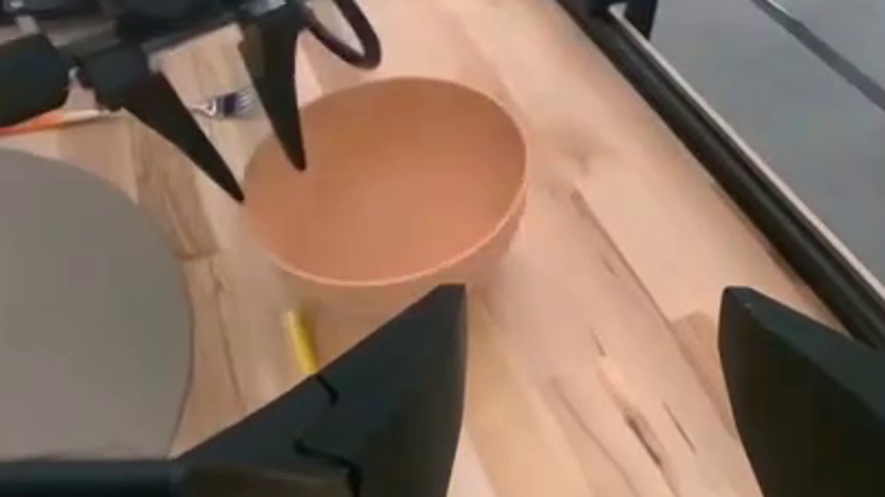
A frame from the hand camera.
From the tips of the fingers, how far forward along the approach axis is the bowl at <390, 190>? 32cm.
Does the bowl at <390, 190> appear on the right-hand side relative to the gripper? No.
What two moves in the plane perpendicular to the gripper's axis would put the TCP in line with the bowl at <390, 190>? 10cm left and 10cm down.
